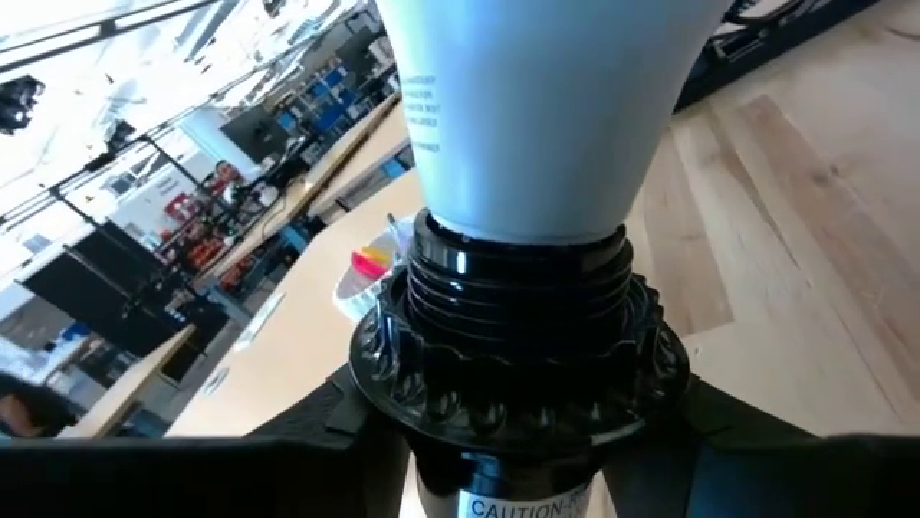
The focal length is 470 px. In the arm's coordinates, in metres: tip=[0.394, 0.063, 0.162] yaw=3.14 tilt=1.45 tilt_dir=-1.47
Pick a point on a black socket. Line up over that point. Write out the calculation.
Black socket: at (521, 359)
Where the gripper would land: below the image
Error right in the image ≈ 0.014 m
Error up in the image ≈ -0.035 m (as if seen from straight overhead; perspective puts the point's pixel above the landing spot)
Image right, in the arm's axes = (cos(yaw), sin(yaw)) = (cos(3.14), sin(3.14)) = (-1.000, 0.002)
Image up, in the arm's axes = (-sin(yaw), cos(yaw)) = (-0.002, -1.000)
Move = error right × image right + error up × image up = 0.014 × (-1.000, 0.002) + (-0.035) × (-0.002, -1.000) = (-0.014, 0.035) m
Target = tip + move = (0.394, 0.063) + (-0.014, 0.035) = (0.380, 0.098) m
Length of the move = √((-0.014)² + 0.035²) = 0.038 m
Lined up before moving (within 0.02 m)? 0.038 ≥ 0.02, so no
